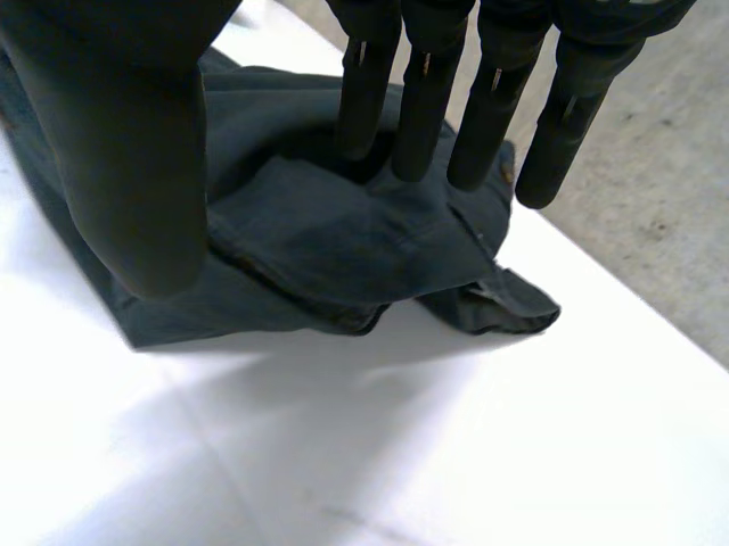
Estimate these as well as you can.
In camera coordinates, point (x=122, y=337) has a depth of 23 centimetres.
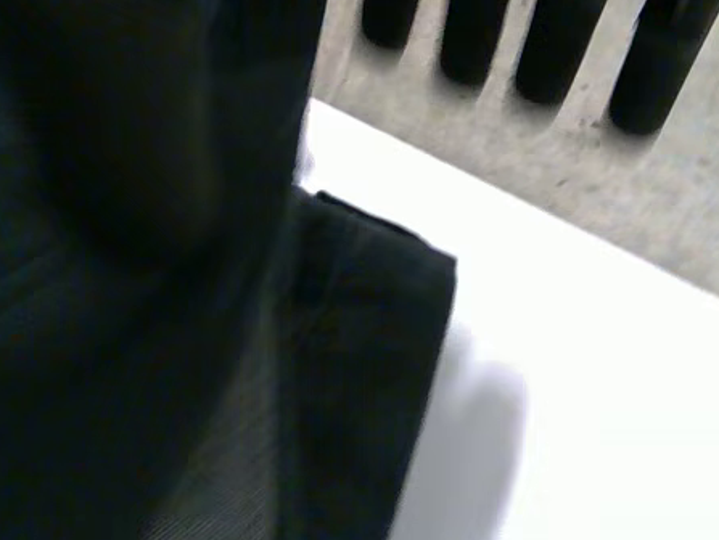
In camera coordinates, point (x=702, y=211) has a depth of 45 centimetres.
